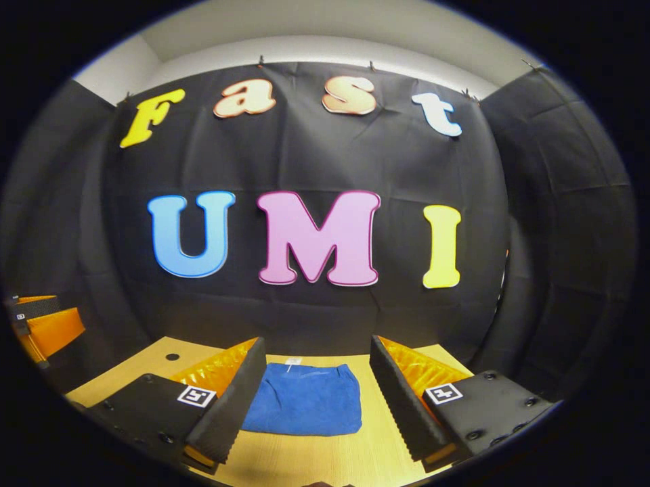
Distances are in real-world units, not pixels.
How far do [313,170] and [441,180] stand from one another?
432mm

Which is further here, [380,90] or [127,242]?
[380,90]

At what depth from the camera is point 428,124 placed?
2.111 ft

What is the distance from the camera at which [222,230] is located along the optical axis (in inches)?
23.45

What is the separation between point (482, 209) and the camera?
0.64 meters

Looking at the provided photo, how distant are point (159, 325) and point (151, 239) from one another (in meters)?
0.39

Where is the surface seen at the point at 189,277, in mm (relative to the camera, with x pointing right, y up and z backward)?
(-437, -124, -596)

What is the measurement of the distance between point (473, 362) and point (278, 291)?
3.046 ft

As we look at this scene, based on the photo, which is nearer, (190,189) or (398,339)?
(190,189)

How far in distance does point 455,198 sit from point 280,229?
23.31 inches

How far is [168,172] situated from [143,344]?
777 millimetres

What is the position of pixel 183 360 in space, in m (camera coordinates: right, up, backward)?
(-0.466, -0.442, -0.505)

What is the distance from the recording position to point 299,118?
2.008 feet

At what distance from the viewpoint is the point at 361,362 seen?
0.60m

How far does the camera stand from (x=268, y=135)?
1.988 feet

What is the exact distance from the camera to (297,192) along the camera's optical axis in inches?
23.95

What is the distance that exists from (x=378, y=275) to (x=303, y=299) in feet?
0.77

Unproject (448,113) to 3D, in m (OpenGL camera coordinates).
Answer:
(0.542, 0.633, -0.653)

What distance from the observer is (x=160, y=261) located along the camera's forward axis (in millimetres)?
568

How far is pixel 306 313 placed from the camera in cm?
63.1
